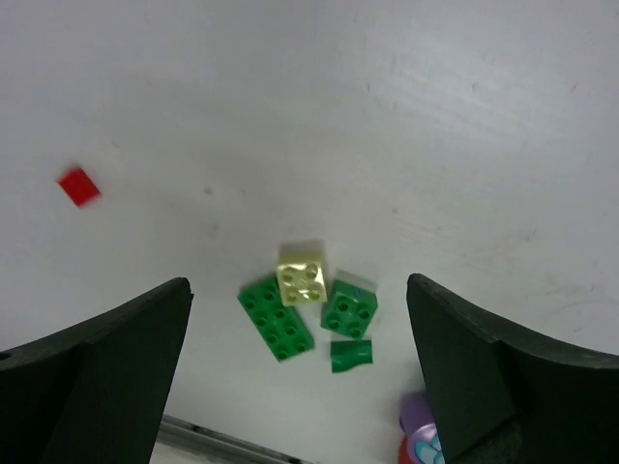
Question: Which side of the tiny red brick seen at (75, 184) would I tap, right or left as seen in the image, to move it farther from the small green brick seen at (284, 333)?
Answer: right

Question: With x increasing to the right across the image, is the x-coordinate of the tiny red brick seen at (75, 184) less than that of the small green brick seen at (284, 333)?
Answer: yes

